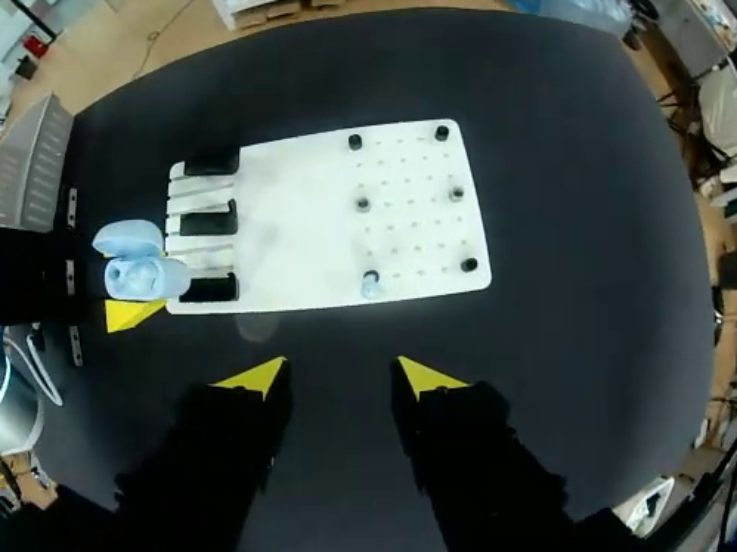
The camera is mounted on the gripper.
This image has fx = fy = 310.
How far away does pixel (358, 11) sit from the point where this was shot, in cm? 112.7 cm
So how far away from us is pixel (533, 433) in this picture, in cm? 23.9 cm
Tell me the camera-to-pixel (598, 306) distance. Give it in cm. 24.7 cm
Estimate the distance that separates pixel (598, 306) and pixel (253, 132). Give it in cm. 39.0 cm
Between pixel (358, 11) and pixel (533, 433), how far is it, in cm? 171.0 cm
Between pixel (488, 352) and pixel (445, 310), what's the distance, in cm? 5.4 cm
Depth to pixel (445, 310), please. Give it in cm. 25.5 cm
